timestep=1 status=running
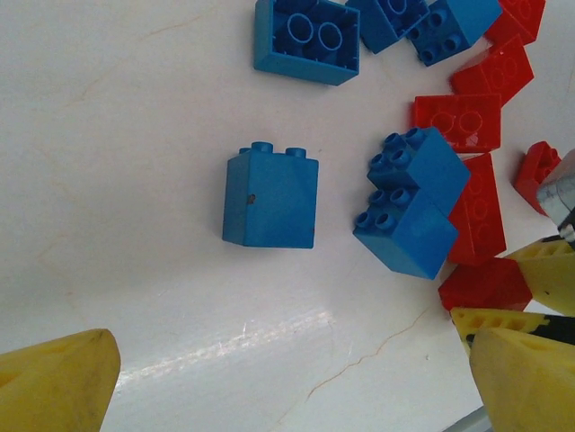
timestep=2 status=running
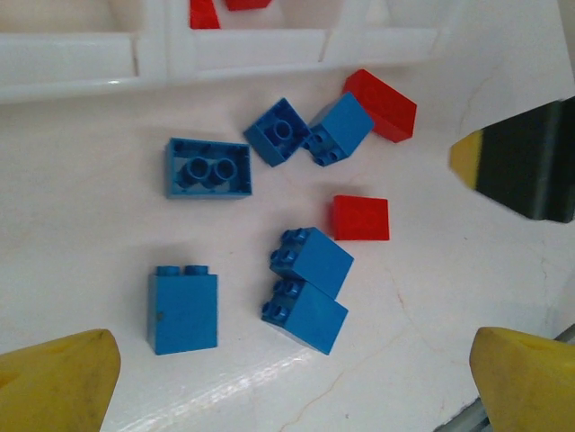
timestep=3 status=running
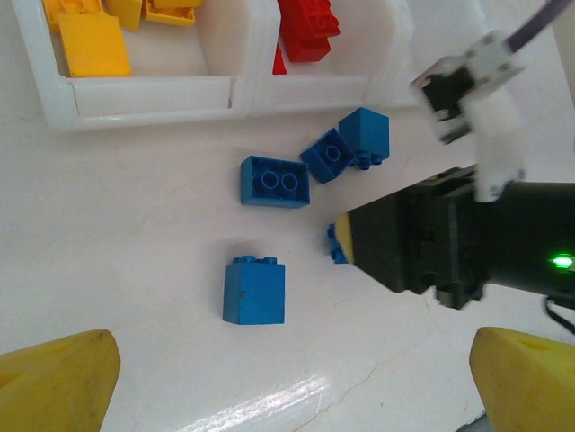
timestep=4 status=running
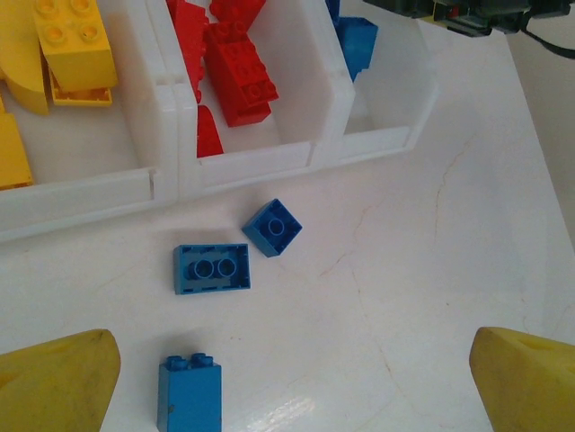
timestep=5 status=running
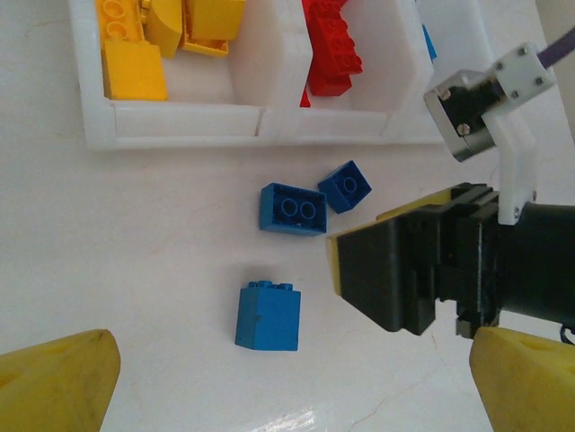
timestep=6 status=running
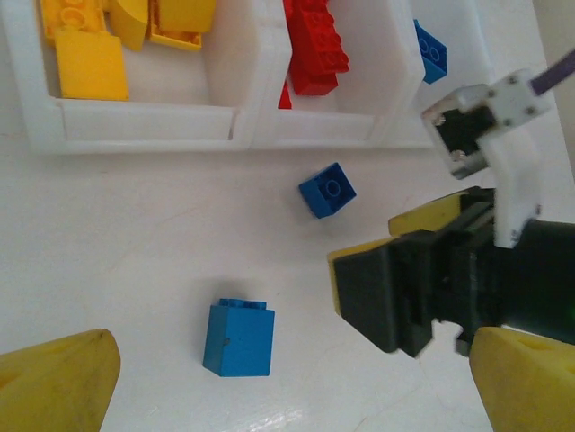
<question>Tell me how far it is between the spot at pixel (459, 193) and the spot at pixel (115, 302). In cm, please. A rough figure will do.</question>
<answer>roughly 23 centimeters</answer>
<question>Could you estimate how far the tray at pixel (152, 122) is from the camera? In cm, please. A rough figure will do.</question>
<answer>roughly 19 centimeters</answer>
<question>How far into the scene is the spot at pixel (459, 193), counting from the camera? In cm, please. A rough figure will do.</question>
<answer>roughly 24 centimeters</answer>
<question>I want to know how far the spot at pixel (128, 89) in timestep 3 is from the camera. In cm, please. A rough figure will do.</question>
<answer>roughly 20 centimeters</answer>
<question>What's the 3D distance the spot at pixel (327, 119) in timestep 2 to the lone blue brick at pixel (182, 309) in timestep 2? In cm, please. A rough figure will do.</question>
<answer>roughly 15 centimeters</answer>
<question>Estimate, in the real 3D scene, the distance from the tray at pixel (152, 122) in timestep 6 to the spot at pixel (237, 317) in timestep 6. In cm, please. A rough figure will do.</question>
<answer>roughly 12 centimeters</answer>
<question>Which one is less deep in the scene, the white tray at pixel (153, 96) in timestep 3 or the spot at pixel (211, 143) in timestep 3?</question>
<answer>the white tray at pixel (153, 96) in timestep 3</answer>
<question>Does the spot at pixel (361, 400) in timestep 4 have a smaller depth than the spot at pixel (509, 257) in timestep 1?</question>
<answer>nope</answer>
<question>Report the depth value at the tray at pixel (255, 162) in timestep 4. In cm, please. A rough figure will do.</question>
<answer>roughly 25 centimeters</answer>
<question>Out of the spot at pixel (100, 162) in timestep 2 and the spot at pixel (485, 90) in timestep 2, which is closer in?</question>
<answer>the spot at pixel (100, 162) in timestep 2</answer>
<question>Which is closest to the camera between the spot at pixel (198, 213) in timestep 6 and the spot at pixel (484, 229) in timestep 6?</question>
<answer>the spot at pixel (484, 229) in timestep 6</answer>
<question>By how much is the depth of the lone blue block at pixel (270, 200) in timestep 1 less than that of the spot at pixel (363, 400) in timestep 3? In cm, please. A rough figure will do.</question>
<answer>14 centimeters</answer>
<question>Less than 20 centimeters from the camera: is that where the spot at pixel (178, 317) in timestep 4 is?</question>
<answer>nope</answer>
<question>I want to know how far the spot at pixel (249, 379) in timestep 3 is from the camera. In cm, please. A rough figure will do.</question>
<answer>roughly 24 centimeters</answer>
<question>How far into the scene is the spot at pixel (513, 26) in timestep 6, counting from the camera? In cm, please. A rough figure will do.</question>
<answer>roughly 56 centimeters</answer>
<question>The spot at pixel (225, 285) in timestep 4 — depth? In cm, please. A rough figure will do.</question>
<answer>roughly 25 centimeters</answer>
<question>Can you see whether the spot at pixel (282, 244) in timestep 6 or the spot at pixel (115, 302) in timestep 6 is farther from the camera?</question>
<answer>the spot at pixel (282, 244) in timestep 6</answer>
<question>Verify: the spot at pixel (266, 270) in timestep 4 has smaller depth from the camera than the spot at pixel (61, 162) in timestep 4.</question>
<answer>nope</answer>
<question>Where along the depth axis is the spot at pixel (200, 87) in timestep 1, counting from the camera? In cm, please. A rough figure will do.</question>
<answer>roughly 16 centimeters</answer>
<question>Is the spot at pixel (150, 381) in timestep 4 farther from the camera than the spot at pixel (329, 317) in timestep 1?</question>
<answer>yep</answer>
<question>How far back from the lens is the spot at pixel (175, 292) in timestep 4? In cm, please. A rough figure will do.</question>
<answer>roughly 24 centimeters</answer>
